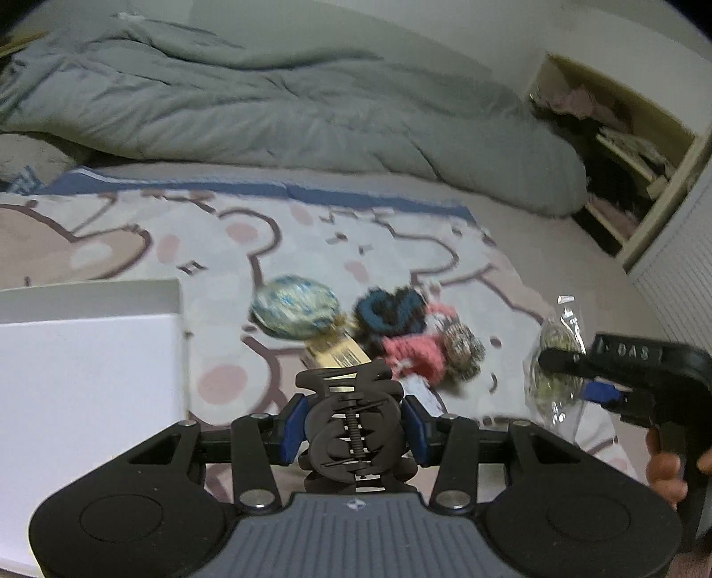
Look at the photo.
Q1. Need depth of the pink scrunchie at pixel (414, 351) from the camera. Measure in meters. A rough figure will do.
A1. The camera is 0.34 m from the pink scrunchie at pixel (414, 351).

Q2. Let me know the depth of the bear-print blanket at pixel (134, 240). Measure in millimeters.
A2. The camera is 354 mm from the bear-print blanket at pixel (134, 240).

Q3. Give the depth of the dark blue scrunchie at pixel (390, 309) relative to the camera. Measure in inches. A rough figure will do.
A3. 14 in, roughly.

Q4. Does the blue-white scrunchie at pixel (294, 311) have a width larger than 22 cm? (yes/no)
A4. No

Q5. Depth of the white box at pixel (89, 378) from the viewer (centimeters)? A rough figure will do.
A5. Approximately 24 cm.

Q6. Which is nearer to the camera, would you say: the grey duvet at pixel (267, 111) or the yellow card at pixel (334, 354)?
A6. The yellow card.

